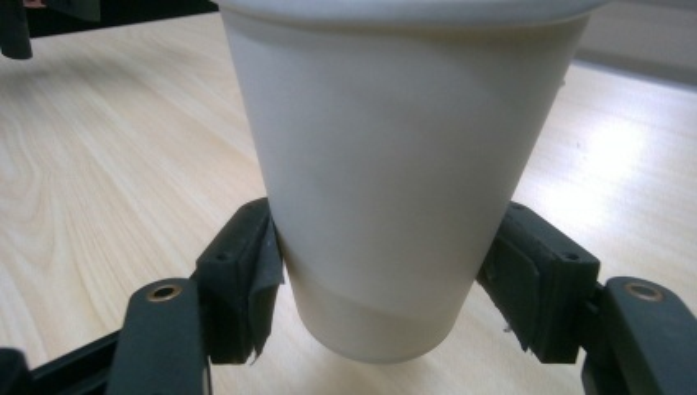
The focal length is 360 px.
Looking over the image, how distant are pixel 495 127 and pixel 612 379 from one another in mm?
50

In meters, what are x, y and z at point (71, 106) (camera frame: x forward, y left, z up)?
(0.323, 0.252, 0.083)

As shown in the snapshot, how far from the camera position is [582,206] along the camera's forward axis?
208 mm

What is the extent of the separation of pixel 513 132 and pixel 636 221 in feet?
0.658

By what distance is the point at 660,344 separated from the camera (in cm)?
5.1

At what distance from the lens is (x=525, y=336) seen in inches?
2.96

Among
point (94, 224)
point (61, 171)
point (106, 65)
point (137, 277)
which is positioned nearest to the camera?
point (137, 277)

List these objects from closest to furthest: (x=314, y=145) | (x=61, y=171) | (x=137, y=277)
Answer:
1. (x=314, y=145)
2. (x=137, y=277)
3. (x=61, y=171)

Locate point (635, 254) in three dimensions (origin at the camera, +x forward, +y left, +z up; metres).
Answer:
(0.179, -0.145, -0.029)

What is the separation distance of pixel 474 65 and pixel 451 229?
3.0cm

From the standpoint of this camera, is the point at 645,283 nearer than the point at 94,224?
Yes

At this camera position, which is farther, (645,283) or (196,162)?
(196,162)

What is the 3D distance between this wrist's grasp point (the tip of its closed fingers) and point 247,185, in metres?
0.138

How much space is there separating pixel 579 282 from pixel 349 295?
44 millimetres

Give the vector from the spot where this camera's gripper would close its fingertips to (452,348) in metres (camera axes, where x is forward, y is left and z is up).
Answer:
(0.030, -0.033, -0.054)

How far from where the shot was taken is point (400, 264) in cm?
6.8

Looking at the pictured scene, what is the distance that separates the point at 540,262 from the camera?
70 mm

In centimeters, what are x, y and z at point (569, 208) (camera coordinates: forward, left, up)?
(20.8, -13.0, -0.6)

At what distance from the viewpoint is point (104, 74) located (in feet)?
1.264

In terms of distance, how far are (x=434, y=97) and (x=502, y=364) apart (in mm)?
129

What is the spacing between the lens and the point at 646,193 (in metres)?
0.218

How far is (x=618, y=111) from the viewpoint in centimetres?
31.0

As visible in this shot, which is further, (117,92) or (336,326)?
(117,92)

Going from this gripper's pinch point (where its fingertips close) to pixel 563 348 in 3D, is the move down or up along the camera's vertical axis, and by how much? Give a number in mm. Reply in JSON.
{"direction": "down", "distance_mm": 23}

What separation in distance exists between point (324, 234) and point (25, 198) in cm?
24.6

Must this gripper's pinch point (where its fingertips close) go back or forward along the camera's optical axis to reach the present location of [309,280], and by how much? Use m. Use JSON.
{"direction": "back", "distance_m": 0.032}

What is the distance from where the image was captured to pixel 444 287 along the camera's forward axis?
0.251 feet
